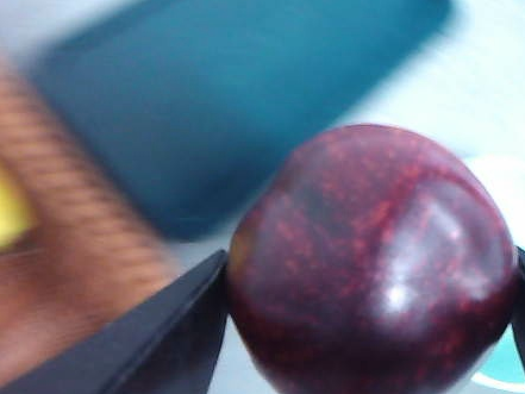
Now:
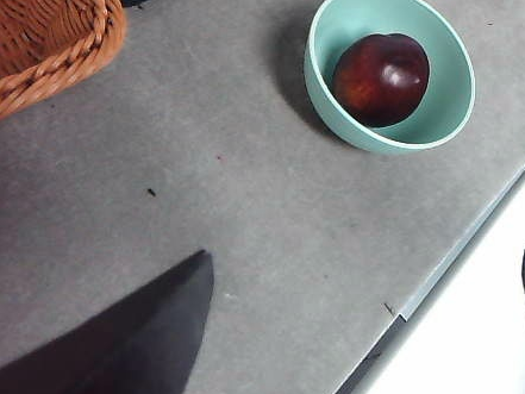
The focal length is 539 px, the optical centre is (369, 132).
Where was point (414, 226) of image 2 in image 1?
out of view
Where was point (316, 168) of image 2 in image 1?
hidden
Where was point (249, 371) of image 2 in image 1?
out of view
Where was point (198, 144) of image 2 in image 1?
hidden
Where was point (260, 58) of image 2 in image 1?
hidden
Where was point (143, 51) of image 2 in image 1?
hidden
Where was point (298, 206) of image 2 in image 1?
out of view
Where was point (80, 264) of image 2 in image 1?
out of view
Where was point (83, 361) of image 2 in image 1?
on the gripper
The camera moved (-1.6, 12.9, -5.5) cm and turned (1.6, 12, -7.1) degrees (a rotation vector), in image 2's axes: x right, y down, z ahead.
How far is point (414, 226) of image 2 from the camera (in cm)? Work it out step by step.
In image 1: out of view, so can't triangulate
Depth: about 37.2 cm
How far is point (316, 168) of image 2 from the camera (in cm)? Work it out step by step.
In image 1: hidden, so can't triangulate
Depth: about 35.7 cm
